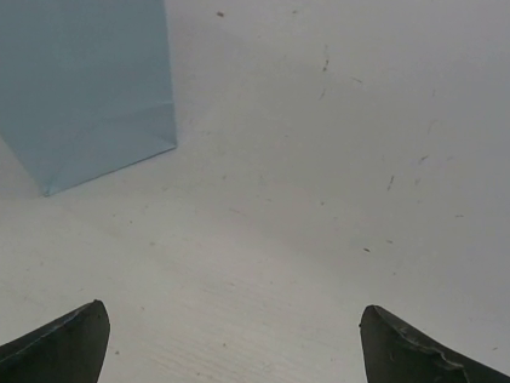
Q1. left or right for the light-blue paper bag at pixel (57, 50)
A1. Left

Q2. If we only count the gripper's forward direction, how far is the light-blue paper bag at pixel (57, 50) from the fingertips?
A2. 16.9 centimeters

